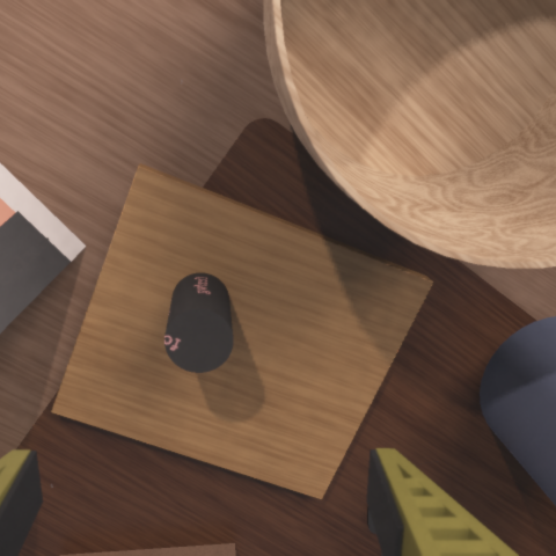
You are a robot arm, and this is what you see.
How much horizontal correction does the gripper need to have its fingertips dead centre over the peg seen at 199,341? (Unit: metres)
0.003
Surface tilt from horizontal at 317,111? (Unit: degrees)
0
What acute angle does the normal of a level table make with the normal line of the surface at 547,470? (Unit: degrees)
90
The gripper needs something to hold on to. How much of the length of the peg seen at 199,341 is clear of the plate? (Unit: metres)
0.051
